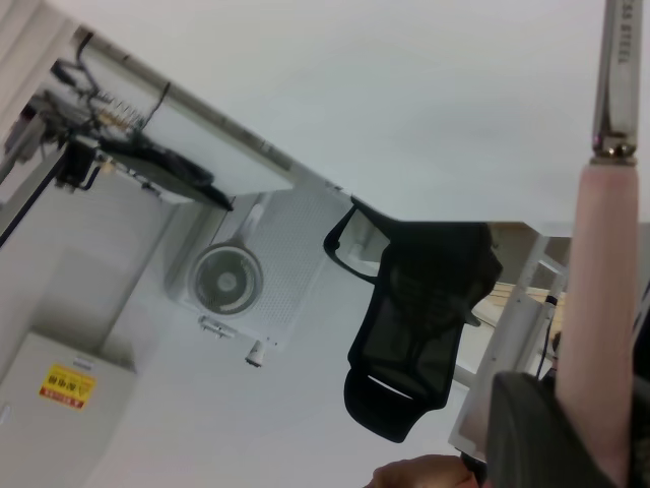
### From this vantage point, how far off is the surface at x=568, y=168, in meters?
0.39 meters

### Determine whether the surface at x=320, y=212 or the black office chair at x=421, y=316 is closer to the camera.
the black office chair at x=421, y=316

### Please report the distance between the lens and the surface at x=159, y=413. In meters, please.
2.24 meters

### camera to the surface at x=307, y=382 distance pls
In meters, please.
2.41 meters

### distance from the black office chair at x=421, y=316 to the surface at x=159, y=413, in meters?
1.02 meters

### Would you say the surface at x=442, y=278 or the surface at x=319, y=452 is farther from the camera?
the surface at x=319, y=452

